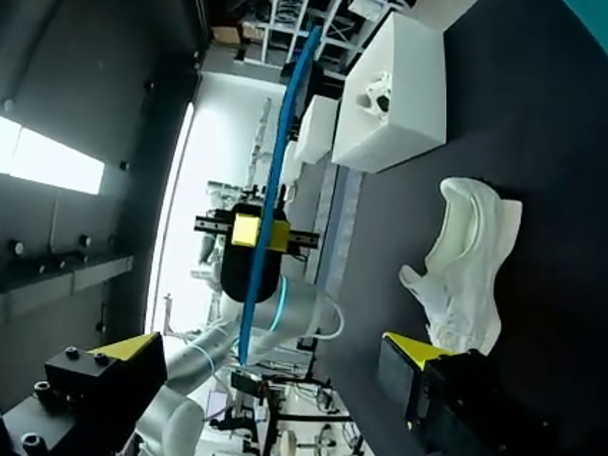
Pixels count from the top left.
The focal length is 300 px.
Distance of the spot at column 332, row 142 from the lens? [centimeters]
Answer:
159.8
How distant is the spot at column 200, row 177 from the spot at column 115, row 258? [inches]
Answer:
75.3
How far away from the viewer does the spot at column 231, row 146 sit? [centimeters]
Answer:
472.2
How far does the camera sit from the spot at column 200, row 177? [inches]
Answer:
184.5
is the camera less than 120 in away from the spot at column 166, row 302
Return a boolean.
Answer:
true
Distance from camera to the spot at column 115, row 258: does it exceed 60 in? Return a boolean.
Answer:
true
